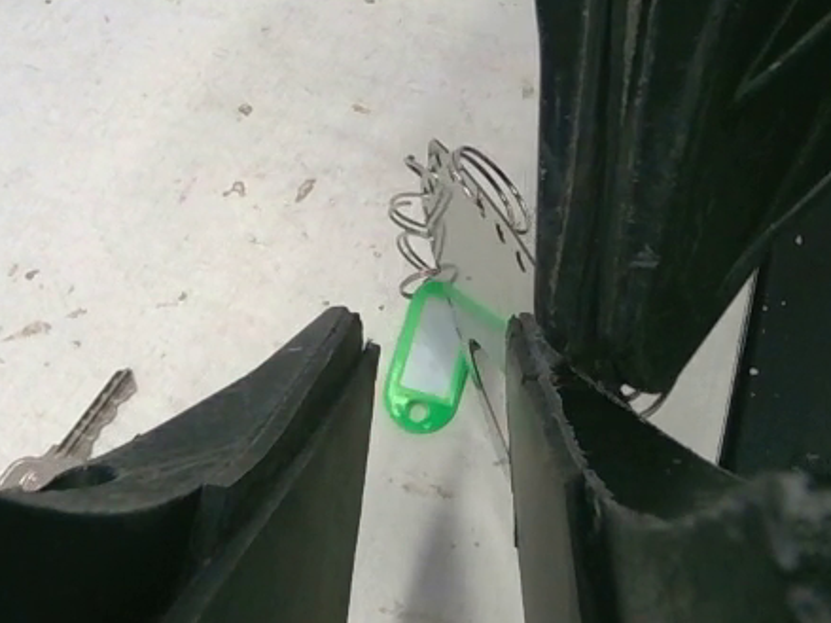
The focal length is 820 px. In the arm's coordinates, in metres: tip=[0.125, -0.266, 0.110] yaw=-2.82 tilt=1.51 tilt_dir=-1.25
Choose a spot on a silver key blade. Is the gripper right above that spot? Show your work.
Silver key blade: pixel (69, 440)
Spot straight below the gripper: (417, 501)
Gap right in the image ≈ -0.101 m
Gap up in the image ≈ 0.014 m
Image right, in the arm's axes = (cos(yaw), sin(yaw)) = (cos(-2.82), sin(-2.82)) = (-0.949, -0.316)
Image up, in the arm's axes = (-sin(yaw), cos(yaw)) = (0.316, -0.949)
Move = gap right × image right + gap up × image up = -0.101 × (-0.949, -0.316) + 0.014 × (0.316, -0.949) = (0.100, 0.019) m
New position = tip + move = (0.125, -0.266) + (0.100, 0.019) = (0.225, -0.247) m
Length of the move = √(0.100² + 0.019²) = 0.102 m
Lined up (within 0.02 m)? 0.102 ≥ 0.02, so no
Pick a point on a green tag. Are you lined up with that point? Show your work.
Green tag: pixel (426, 368)
Spot straight below the gripper: (417, 501)
Gap right in the image ≈ 0.001 m
Gap up in the image ≈ 0.040 m
Image right, in the arm's axes = (cos(yaw), sin(yaw)) = (cos(-2.82), sin(-2.82)) = (-0.949, -0.316)
Image up, in the arm's axes = (-sin(yaw), cos(yaw)) = (0.316, -0.949)
Move = gap right × image right + gap up × image up = 0.001 × (-0.949, -0.316) + 0.040 × (0.316, -0.949) = (0.012, -0.038) m
New position = tip + move = (0.125, -0.266) + (0.012, -0.038) = (0.137, -0.304) m
Length of the move = √(0.012² + (-0.038)²) = 0.040 m
Lined up (within 0.02 m)? 0.040 ≥ 0.02, so no
